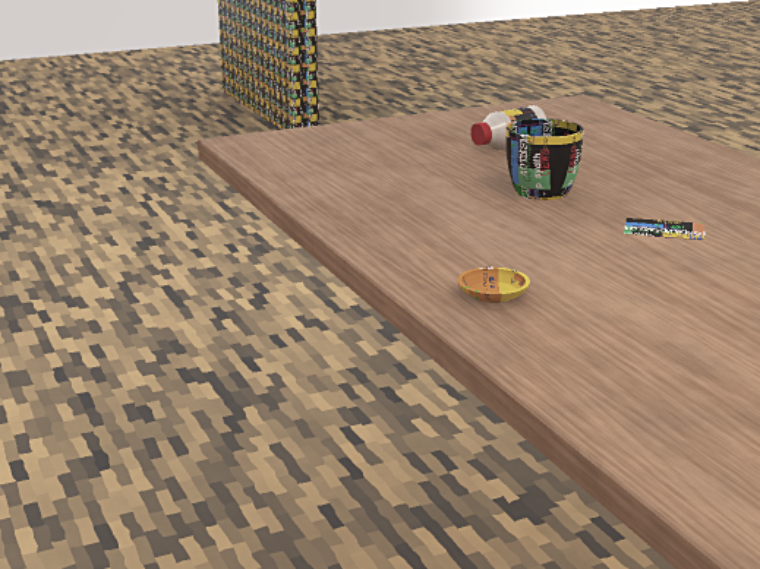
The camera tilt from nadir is 68 deg.
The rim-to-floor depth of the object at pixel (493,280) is 0.4 inches.
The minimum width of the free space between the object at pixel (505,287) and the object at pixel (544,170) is 9.9 inches.
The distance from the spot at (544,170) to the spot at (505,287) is 10.9 inches.
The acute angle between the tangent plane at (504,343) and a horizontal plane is 0 deg.
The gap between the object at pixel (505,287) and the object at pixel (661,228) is 7.6 inches.
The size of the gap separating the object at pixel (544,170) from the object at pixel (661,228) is 3.6 inches.
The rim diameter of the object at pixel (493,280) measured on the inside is 2.4 inches.
